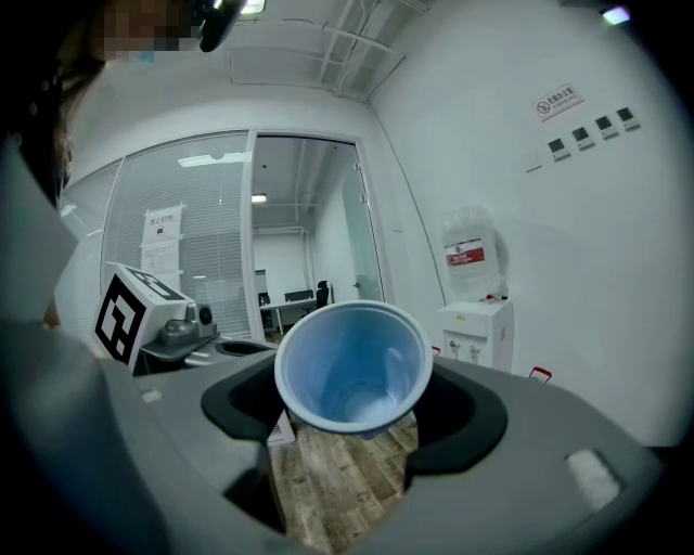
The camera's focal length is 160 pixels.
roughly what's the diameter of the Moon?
about 3,475 km
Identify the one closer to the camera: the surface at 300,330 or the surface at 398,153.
the surface at 300,330
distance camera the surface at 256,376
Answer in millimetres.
54 millimetres
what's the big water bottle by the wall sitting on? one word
dispenser
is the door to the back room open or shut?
open
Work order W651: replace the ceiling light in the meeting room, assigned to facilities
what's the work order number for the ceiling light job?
W651
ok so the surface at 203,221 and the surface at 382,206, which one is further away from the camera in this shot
the surface at 382,206
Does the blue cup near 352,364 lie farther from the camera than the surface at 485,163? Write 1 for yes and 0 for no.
0
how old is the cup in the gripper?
Can't tell the cup's age from a photo.
